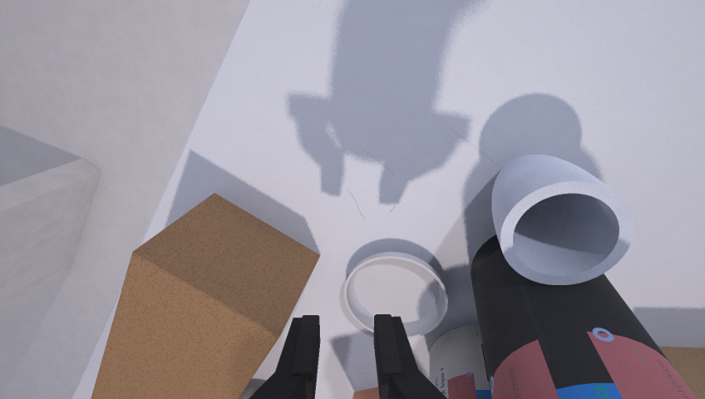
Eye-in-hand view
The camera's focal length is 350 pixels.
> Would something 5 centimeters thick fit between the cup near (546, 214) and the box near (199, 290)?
Yes.
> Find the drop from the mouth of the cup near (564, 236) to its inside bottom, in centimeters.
Around 5 centimeters.
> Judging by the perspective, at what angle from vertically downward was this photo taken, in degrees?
Around 27°.
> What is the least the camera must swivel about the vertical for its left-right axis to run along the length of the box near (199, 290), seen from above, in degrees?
Around 61°.
